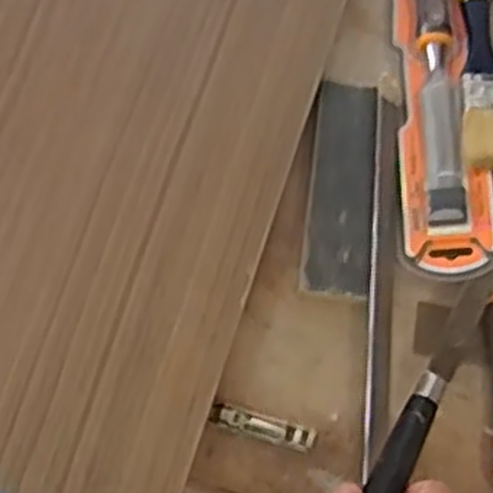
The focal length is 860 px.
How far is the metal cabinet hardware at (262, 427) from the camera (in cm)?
58.8
